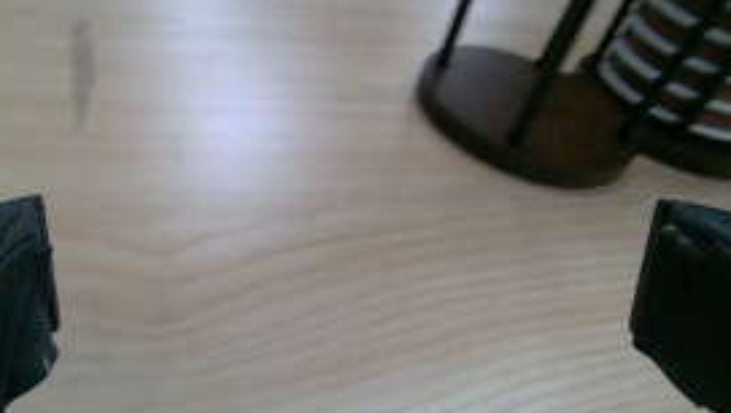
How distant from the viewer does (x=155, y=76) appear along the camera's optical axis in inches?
9.74

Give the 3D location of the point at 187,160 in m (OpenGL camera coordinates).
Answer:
(-0.067, 0.017, -0.212)

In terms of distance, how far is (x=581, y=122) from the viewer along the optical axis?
0.297 metres

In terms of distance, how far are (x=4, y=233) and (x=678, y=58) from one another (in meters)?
0.276

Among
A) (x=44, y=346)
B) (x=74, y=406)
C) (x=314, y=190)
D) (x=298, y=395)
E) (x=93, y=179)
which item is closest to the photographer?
(x=44, y=346)

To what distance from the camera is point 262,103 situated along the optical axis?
25.4 cm

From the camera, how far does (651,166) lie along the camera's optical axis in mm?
311

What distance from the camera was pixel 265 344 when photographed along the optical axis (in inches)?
6.40

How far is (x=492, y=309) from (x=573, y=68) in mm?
230

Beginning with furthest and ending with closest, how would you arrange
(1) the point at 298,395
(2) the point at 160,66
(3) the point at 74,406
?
(2) the point at 160,66 → (1) the point at 298,395 → (3) the point at 74,406

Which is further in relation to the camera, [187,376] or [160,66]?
[160,66]

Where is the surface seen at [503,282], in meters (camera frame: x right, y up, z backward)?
(0.047, -0.026, -0.213)

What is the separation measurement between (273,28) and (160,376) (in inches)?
8.62

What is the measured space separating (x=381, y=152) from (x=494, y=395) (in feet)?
0.374

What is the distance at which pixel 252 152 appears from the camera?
0.227m

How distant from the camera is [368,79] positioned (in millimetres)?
298

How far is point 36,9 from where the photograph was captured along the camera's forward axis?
0.262 meters

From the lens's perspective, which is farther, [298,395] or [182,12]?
[182,12]

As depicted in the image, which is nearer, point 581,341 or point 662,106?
point 581,341

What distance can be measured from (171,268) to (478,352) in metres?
0.097

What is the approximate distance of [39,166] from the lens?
0.187m

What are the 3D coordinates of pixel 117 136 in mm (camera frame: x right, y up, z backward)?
(-94, 27, -211)

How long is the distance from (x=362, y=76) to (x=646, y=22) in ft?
0.472
